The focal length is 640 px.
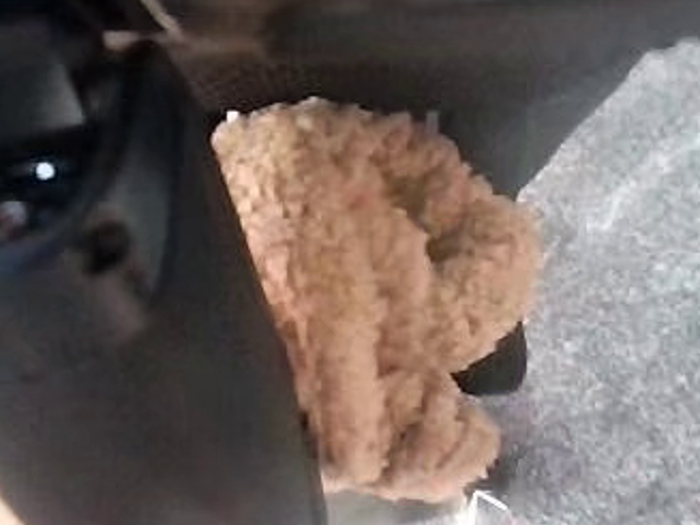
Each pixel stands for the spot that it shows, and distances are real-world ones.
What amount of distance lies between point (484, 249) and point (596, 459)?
0.470 meters

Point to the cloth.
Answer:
(373, 292)

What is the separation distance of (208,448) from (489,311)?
0.132ft

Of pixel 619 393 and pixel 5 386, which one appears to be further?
pixel 619 393

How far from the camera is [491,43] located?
0.216ft

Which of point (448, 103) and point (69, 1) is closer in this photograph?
point (69, 1)

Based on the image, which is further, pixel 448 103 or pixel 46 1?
pixel 448 103

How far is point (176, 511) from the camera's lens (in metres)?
0.076

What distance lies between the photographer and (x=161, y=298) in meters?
0.062

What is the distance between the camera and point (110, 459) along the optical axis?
0.228 feet

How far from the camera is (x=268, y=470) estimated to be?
80 mm

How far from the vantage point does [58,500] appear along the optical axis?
0.071 meters

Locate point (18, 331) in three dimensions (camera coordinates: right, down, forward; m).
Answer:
(-0.031, 0.006, 0.058)

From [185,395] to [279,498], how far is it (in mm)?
22

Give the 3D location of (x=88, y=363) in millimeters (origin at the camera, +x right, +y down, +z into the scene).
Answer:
(-26, 10, 62)

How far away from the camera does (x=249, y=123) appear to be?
81mm

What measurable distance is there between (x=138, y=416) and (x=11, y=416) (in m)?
0.012

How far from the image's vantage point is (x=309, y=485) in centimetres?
8.5
